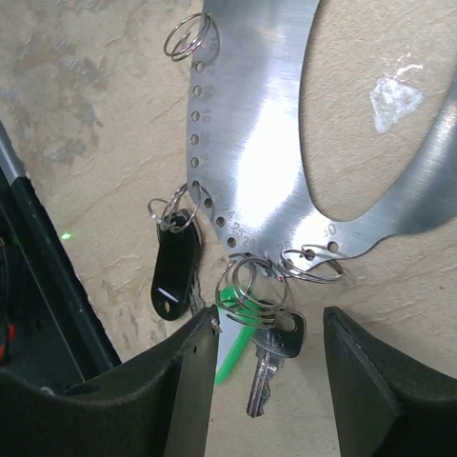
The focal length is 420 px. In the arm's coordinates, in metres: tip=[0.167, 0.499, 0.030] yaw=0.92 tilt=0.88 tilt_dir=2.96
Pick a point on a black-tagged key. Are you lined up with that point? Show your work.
Black-tagged key: pixel (181, 248)
Spot straight below the gripper: (291, 299)
Error right in the image ≈ -0.051 m
Error up in the image ≈ 0.018 m
Image right, in the arm's axes = (cos(yaw), sin(yaw)) = (cos(0.92), sin(0.92)) = (0.606, 0.796)
Image up, in the arm's axes = (-sin(yaw), cos(yaw)) = (-0.796, 0.606)
Move = error right × image right + error up × image up = -0.051 × (0.606, 0.796) + 0.018 × (-0.796, 0.606) = (-0.045, -0.030) m
New position = tip + move = (0.167, 0.499) + (-0.045, -0.030) = (0.122, 0.469) m
Distance to move = √((-0.045)² + (-0.030)²) = 0.054 m
Lined up (within 0.02 m)? 0.054 ≥ 0.02, so no
